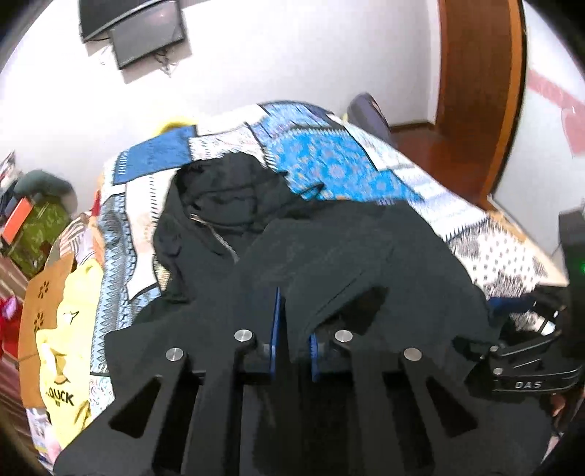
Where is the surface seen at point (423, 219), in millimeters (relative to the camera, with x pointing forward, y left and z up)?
(283, -188, 23)

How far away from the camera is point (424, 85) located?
4.499 feet

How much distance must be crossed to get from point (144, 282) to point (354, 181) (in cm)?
42.6

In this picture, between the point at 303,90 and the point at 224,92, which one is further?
the point at 303,90

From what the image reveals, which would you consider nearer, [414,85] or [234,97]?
[234,97]

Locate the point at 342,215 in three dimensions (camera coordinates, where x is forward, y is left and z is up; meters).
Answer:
(0.282, -0.064, 0.027)

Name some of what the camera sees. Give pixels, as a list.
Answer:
- hoodie (329, 248)
- wooden door (479, 92)
- screen (146, 29)
- yellow printed garment (69, 351)

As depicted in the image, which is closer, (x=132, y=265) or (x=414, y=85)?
(x=132, y=265)

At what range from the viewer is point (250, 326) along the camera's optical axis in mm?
87

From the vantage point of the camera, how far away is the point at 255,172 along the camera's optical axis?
33.4 centimetres

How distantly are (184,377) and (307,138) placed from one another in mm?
470

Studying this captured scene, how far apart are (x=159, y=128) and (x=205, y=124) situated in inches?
28.89

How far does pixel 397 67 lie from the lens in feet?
3.97

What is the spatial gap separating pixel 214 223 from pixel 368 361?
0.25 m

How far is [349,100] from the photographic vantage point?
4.367ft

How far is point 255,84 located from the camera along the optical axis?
3.519ft

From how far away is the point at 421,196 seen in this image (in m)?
0.38

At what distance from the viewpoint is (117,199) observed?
36.5 cm
